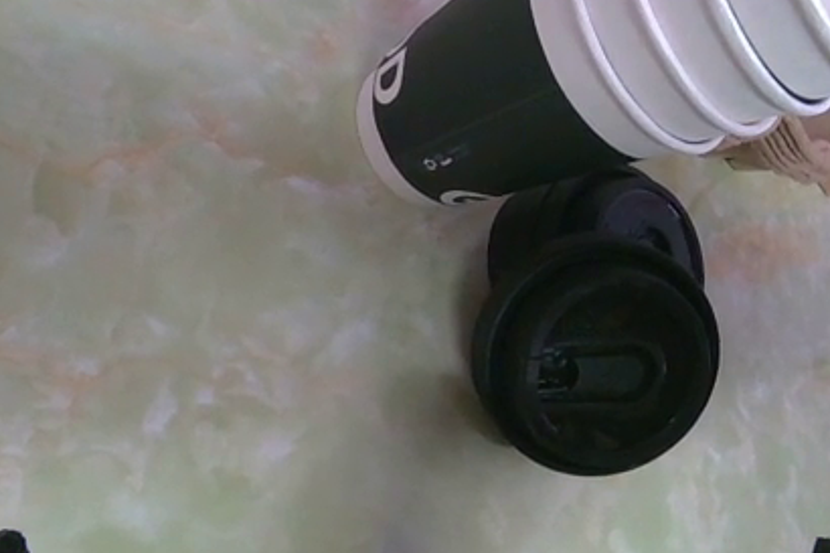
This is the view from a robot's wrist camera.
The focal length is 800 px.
**Question:** If the gripper moved right, as seen from its wrist camera, would that carry it toward the black lid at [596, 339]?
**Answer:** yes

**Question:** From the viewpoint of someone looking back toward the camera, is the black lid on their left or right?
**Answer:** left

